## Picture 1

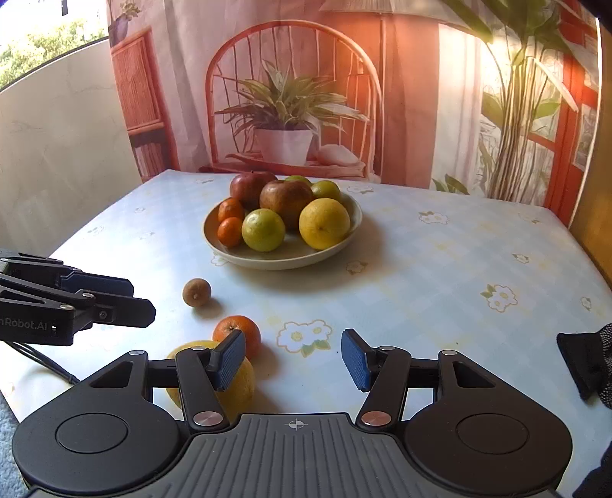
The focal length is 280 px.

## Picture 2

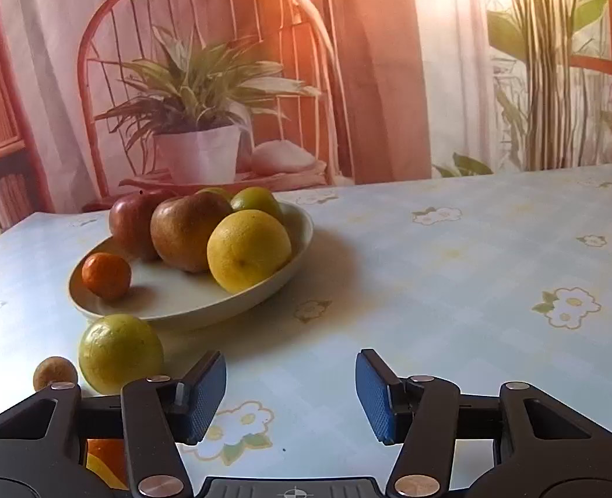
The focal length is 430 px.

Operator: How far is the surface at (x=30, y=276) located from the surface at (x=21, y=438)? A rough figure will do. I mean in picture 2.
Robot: 39 cm
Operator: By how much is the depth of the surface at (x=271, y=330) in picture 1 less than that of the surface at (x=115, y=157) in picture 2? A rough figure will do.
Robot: 41 cm
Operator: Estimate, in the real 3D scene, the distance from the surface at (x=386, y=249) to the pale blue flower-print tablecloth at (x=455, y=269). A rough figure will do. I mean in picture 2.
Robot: 6 cm
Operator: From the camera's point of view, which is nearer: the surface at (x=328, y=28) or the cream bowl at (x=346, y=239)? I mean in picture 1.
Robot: the cream bowl at (x=346, y=239)
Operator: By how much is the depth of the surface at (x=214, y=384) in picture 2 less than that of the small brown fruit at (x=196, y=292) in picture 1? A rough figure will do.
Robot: 15 cm
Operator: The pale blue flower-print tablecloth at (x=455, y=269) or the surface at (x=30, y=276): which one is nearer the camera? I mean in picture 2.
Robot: the pale blue flower-print tablecloth at (x=455, y=269)
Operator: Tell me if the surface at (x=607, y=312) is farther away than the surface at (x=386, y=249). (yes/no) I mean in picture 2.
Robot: no
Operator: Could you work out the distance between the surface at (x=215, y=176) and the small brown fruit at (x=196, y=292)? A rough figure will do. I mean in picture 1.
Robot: 38 cm
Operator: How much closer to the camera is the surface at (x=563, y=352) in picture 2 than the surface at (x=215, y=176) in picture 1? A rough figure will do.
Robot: 37 cm
